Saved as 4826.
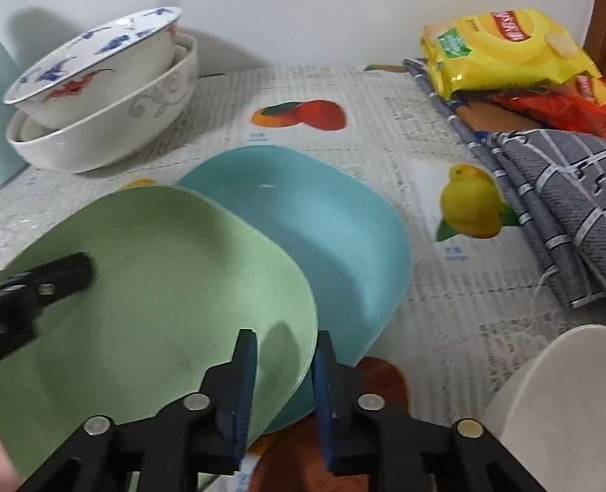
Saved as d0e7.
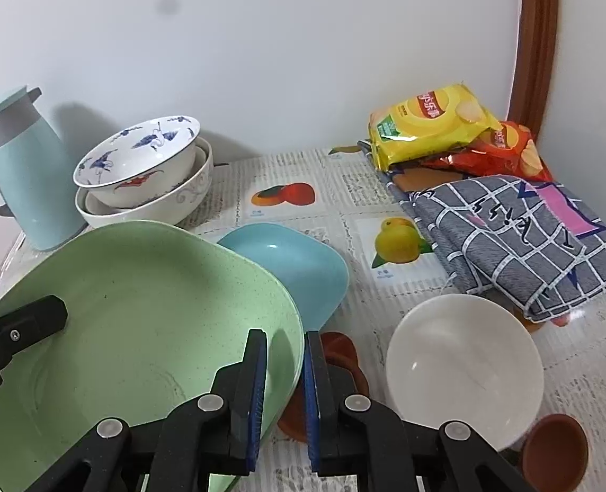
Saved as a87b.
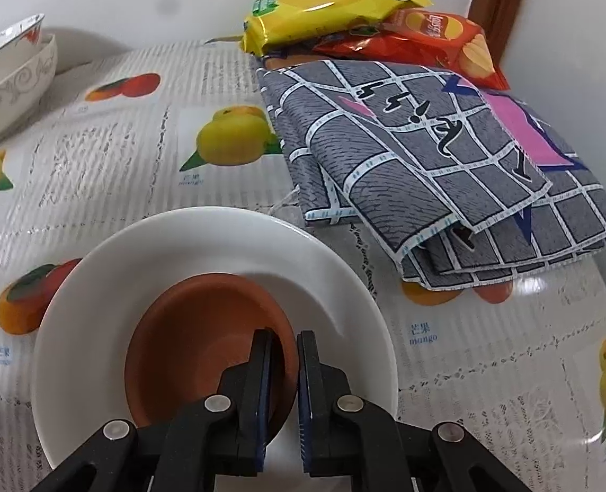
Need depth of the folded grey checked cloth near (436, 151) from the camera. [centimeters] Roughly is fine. About 20 cm
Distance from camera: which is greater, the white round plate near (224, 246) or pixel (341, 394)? The white round plate near (224, 246)
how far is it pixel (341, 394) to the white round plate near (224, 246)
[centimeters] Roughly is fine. About 7 cm
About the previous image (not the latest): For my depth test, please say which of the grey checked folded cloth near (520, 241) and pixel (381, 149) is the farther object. Pixel (381, 149)
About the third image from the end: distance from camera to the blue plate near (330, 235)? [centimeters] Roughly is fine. About 18 cm
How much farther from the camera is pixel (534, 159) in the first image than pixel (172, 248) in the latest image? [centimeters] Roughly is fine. 6 cm
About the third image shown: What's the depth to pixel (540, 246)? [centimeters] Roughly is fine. About 18 cm
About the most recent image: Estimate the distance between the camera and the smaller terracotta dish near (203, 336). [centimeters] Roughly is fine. About 12 cm
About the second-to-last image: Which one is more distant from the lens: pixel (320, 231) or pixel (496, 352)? Pixel (320, 231)
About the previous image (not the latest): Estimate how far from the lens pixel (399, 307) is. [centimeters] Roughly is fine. About 29 cm
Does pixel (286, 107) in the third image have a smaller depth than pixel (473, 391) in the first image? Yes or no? No
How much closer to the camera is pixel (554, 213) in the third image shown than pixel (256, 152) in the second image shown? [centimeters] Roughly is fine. 33 cm
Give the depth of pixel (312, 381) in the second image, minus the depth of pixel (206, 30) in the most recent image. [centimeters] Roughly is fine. -26 cm
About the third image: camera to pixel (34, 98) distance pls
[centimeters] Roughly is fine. About 23 cm
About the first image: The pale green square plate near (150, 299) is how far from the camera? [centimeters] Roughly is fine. About 15 cm
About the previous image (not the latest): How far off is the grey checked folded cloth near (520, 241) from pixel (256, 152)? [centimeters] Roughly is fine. About 41 cm
